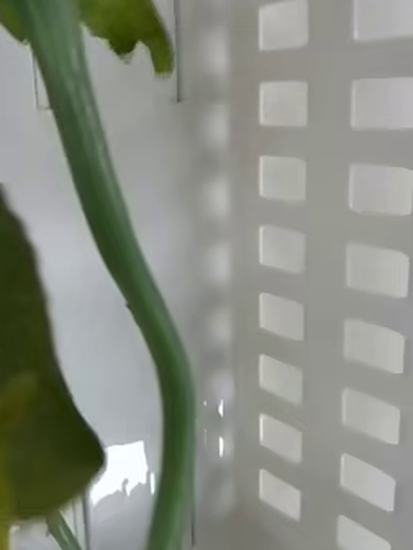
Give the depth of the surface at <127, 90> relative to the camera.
20.6 cm
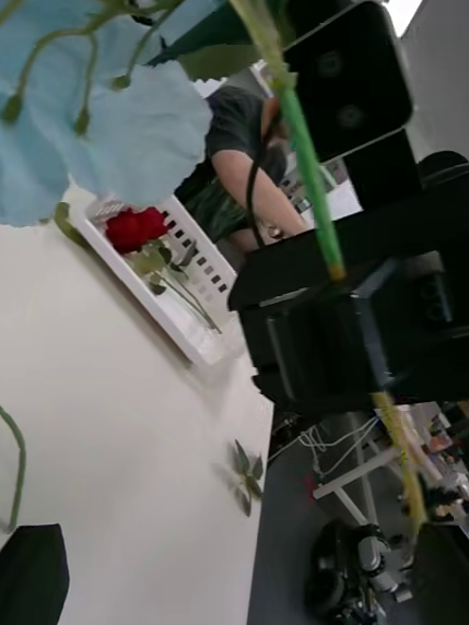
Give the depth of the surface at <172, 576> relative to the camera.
43.3 cm
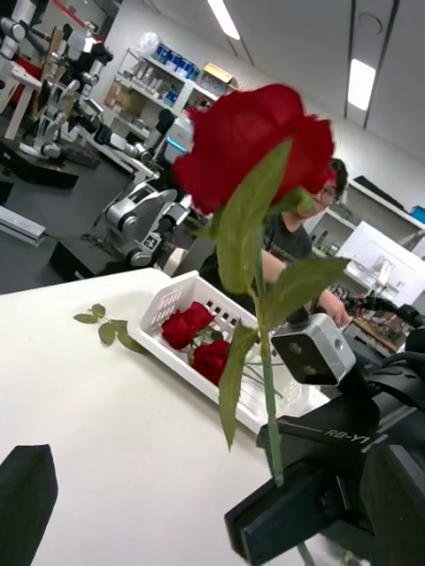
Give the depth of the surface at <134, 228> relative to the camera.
214.4 cm
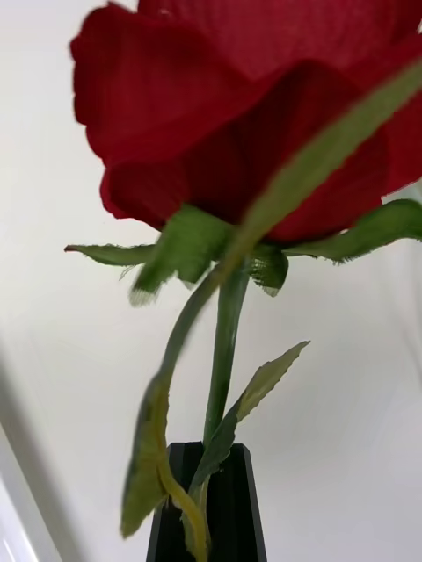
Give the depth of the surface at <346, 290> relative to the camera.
32.4 cm
